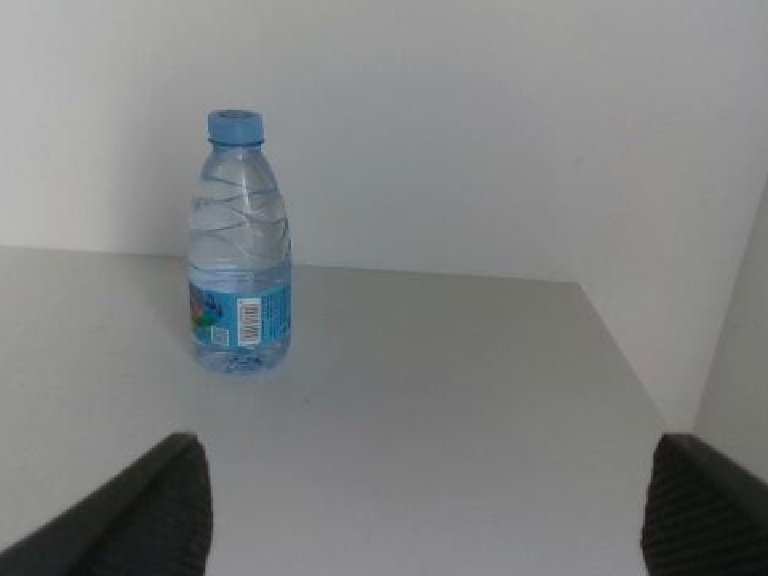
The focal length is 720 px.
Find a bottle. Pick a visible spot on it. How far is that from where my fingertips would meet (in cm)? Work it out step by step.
Where the fingertips would meet: pixel (435, 479), depth ~ 11.9 cm
Bottle: pixel (240, 247), depth ~ 46.1 cm
Ahead = object depth - fingertip depth = 46.1 - 11.9 = 34.2 cm
Right of the fingertips ~ -10.5 cm
Down from the fingertips ~ -5.7 cm
Straight-line distance = sqrt(ahead**2 + right**2 + down**2) = sqrt(34.2**2 + (-10.5)**2 + (-5.7)**2) = 36.2 cm
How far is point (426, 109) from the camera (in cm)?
61.3
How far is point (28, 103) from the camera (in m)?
0.608
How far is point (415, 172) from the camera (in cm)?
63.8
